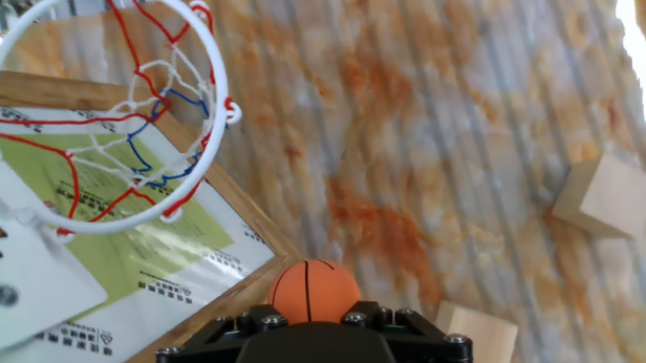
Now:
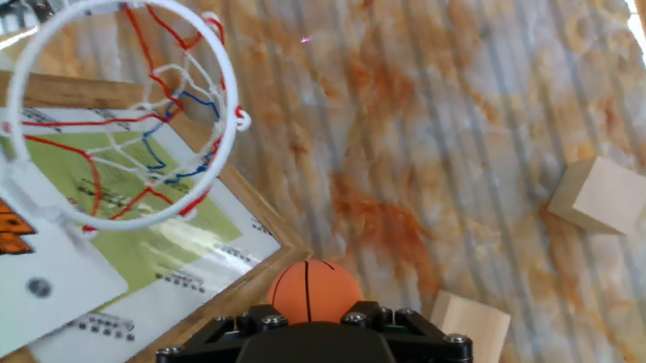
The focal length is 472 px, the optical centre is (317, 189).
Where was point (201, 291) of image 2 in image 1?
[188, 302]
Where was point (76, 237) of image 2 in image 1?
[50, 241]
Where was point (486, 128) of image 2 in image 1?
[486, 128]
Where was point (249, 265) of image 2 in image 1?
[240, 275]
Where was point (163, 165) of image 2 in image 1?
[148, 167]
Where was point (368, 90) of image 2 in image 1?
[364, 90]
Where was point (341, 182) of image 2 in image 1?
[337, 186]
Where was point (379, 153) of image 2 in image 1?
[376, 155]
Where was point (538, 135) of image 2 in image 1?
[541, 136]
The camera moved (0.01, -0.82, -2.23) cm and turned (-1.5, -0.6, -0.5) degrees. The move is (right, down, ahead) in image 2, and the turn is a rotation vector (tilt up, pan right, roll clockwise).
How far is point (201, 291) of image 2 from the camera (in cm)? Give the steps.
Match in image 1: (188, 302)
Lens distortion: small
With the camera's turn undone = (188, 302) rotated by (1.5, 0.6, 0.5) degrees = (193, 288)
Shift in x = 193 − 201 = -8 px, too small to triangulate
Depth by eye ≈ 35.4 cm
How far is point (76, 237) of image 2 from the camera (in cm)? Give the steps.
Match in image 1: (50, 241)
Lens distortion: small
With the camera's turn undone = (50, 241) rotated by (1.5, 0.6, 0.5) degrees = (57, 226)
Shift in x = 57 − 76 = -19 px
Pixels from centre = 57 − 317 = -260 px
Depth = (focal length × move right − pixels from centre × move ahead) / shift = (472 × 0.01 − (-260) × (-2.23)) / (-19) = (4.72 − 579.8) / (-19) = -575.08 / (-19) = 30.3 cm
